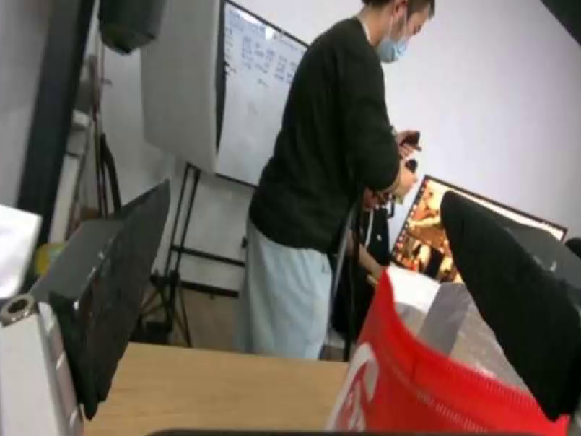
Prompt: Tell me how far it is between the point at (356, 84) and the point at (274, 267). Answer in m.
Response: 0.52 m

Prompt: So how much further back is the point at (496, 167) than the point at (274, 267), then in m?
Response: 2.59 m

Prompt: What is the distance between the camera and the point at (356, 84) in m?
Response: 1.07 m

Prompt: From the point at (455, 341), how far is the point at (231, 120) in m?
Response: 2.29 m

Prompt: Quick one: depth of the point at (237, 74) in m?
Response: 2.53 m

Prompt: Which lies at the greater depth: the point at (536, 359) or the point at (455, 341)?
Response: the point at (455, 341)

